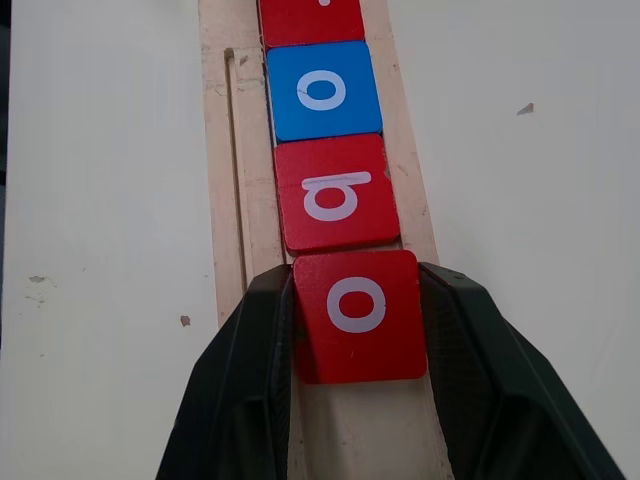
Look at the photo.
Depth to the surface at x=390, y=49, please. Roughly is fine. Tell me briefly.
The depth of the surface at x=390, y=49 is 14 centimeters.
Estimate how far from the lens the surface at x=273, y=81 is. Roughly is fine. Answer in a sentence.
The distance between the lens and the surface at x=273, y=81 is 12 centimeters.
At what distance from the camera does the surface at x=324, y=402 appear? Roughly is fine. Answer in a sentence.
The camera is separated from the surface at x=324, y=402 by 9 centimeters.
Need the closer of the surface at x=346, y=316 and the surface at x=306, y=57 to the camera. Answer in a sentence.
Looking at the surface at x=346, y=316 and the surface at x=306, y=57, what sits nearer the lens is the surface at x=346, y=316.
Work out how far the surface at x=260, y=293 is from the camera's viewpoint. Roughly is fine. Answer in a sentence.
The surface at x=260, y=293 has a depth from the camera of 8 centimeters.
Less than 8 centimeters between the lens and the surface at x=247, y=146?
No.
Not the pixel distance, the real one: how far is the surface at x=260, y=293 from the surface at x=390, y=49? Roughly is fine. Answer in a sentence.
Measured point to point, the surface at x=260, y=293 and the surface at x=390, y=49 are 10 centimeters apart.
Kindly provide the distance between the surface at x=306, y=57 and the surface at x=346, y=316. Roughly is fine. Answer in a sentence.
Measured point to point, the surface at x=306, y=57 and the surface at x=346, y=316 are 8 centimeters apart.
